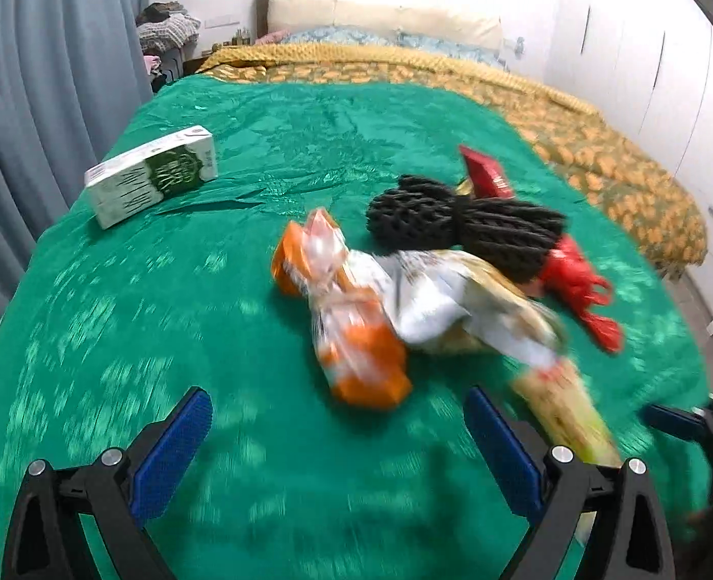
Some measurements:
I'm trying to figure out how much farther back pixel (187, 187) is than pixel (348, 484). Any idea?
About 0.133 m

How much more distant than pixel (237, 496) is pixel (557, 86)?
About 1.778 m

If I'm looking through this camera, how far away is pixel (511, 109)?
About 0.622 m

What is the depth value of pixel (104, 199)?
About 0.190 m

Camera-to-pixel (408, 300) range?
About 0.122 m

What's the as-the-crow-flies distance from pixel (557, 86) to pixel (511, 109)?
About 2.308 m

